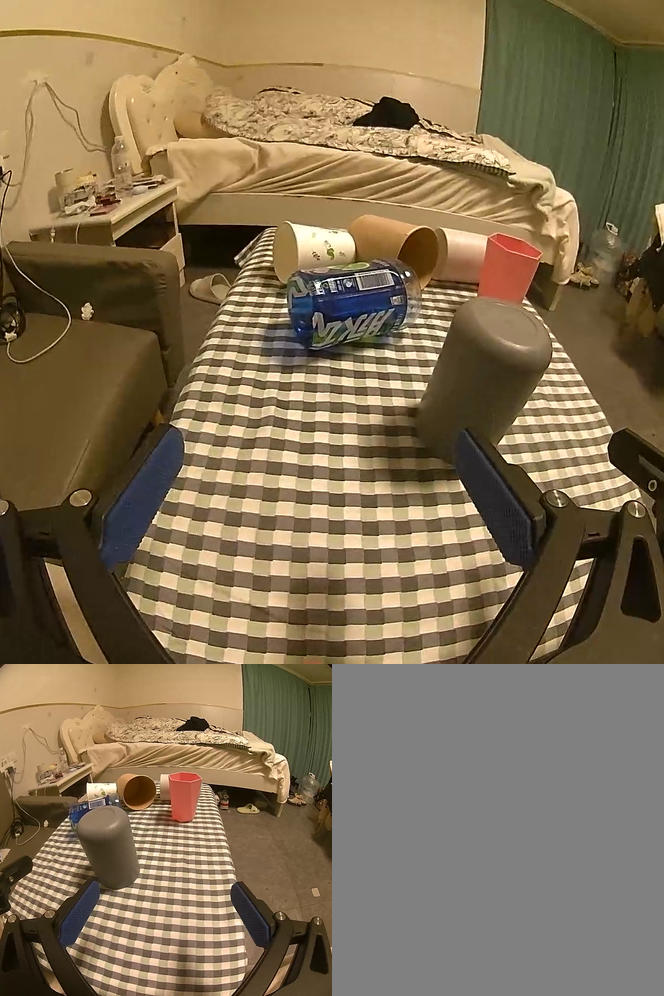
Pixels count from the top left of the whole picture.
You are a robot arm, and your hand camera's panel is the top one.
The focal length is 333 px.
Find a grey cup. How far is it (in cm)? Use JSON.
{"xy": [483, 377], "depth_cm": 16.8}
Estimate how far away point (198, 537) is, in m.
0.16
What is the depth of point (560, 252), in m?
1.21
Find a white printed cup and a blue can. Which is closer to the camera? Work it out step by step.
White printed cup: pixel (313, 245), depth ≈ 35.2 cm
Blue can: pixel (355, 301), depth ≈ 26.7 cm
Comparison: 26.7 < 35.2
Closer: blue can
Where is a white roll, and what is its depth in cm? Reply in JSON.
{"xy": [462, 254], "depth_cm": 38.5}
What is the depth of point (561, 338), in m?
1.22
